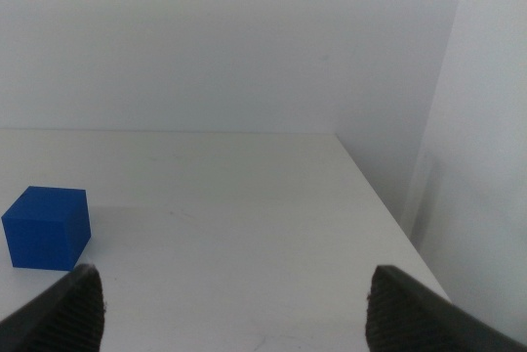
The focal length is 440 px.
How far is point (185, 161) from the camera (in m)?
0.562
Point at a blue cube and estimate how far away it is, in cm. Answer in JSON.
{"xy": [46, 216], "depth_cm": 35.4}
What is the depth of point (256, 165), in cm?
55.8
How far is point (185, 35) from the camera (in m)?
0.587
